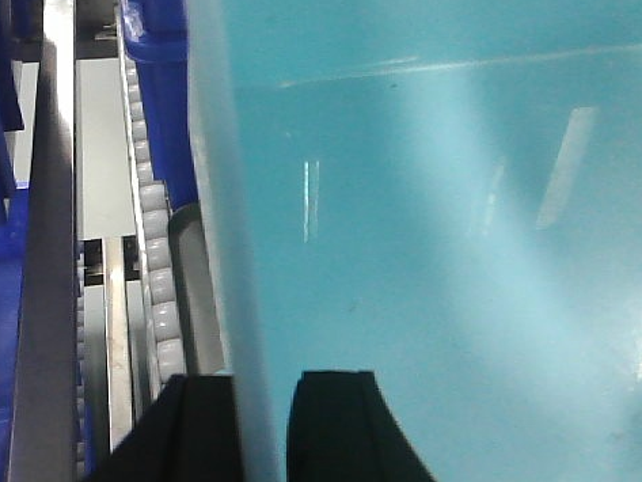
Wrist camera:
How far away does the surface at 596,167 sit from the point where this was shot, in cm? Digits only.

22.7

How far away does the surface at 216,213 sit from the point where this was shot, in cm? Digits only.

12.1

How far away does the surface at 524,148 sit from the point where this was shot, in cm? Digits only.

22.6

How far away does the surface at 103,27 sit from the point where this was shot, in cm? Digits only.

82.2

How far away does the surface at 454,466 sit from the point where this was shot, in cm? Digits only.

21.8

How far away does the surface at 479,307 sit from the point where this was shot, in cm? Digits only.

21.8

